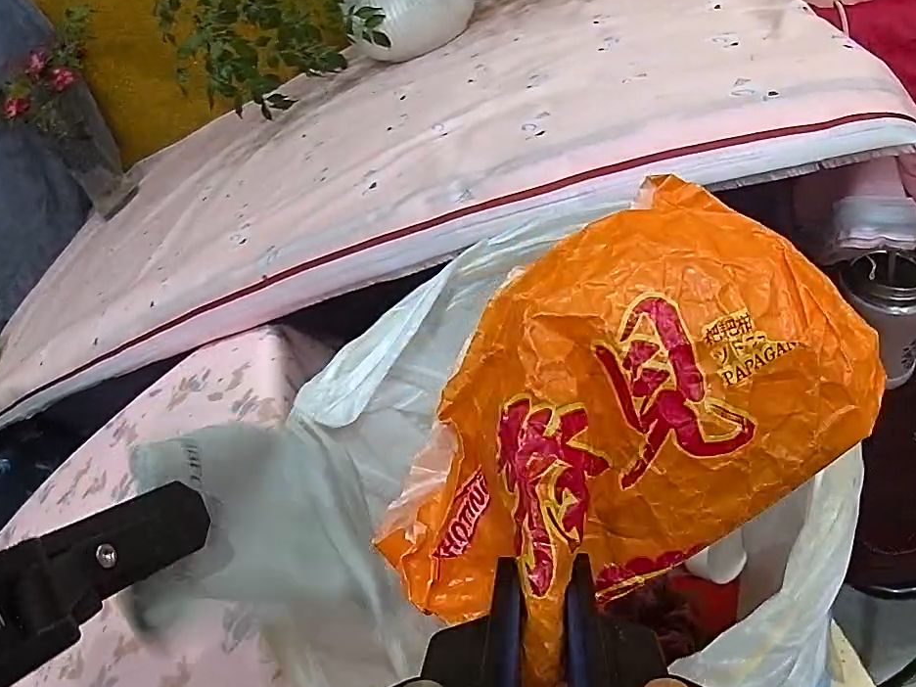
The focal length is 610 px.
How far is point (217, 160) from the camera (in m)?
0.678
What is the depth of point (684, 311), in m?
0.115
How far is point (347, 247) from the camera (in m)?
0.349
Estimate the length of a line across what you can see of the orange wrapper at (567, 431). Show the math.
Real span ≈ 6.5 cm
Edge pixels: (470, 342), (697, 551)
Span in pixels = √((697 − 470)² + (551 − 342)²) = 309 px
